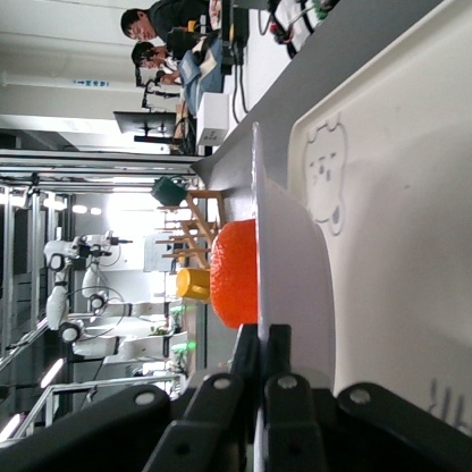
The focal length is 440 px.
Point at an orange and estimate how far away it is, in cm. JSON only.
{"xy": [233, 267], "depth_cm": 22.5}
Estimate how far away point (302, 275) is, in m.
0.18
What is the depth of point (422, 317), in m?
0.23
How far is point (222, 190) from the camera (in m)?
1.10
